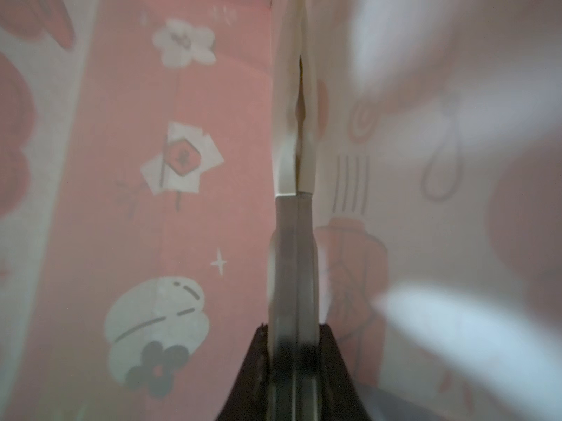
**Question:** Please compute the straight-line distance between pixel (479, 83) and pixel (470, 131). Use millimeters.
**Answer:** 12 mm.

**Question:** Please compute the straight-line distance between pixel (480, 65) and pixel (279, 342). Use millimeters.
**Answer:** 96 mm.

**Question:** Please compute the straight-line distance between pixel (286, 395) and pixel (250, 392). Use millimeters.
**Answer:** 10 mm.

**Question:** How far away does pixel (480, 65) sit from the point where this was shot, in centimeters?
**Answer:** 6.0 cm.

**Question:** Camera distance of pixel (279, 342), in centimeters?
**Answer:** 8.0 cm.

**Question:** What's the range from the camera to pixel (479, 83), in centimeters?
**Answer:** 6.1 cm.

